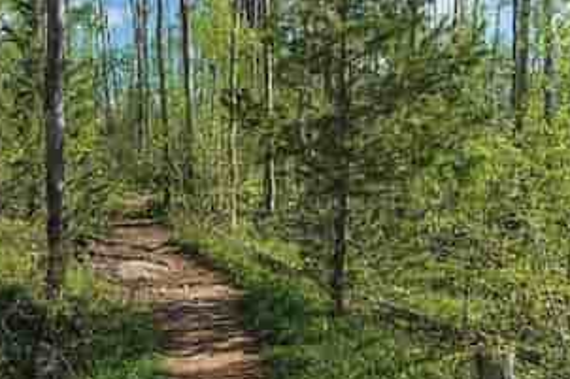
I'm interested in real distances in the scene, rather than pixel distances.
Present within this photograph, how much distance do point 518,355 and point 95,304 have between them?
596cm

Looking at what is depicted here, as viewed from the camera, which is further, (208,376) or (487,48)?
(487,48)

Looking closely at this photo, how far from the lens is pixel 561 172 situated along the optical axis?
471 cm

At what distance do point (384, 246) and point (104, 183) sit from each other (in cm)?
609

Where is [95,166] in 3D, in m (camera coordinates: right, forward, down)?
(-3.81, 13.50, -0.47)

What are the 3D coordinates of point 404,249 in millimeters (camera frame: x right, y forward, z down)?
(1569, 9508, 825)

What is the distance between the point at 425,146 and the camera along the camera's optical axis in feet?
30.5

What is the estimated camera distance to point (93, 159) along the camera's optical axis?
14154 mm

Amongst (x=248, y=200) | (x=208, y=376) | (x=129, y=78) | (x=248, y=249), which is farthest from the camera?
(x=129, y=78)

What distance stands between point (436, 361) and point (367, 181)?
2577 mm

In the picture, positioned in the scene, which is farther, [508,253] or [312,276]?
[312,276]

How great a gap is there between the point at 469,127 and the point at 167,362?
5.01m

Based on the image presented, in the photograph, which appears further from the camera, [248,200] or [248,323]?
[248,200]

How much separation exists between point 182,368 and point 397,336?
2803mm

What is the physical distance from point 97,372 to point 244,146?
12.6 meters

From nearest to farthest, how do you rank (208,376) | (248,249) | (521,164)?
(521,164)
(208,376)
(248,249)

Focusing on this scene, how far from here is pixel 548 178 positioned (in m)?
4.82

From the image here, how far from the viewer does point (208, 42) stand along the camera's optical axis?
22.2 metres

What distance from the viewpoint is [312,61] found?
955 centimetres

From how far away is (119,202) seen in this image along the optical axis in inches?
859

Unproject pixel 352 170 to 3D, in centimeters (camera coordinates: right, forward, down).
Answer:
(85, 938, -23)

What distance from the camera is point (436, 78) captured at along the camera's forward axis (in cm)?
934

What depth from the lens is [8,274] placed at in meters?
9.02
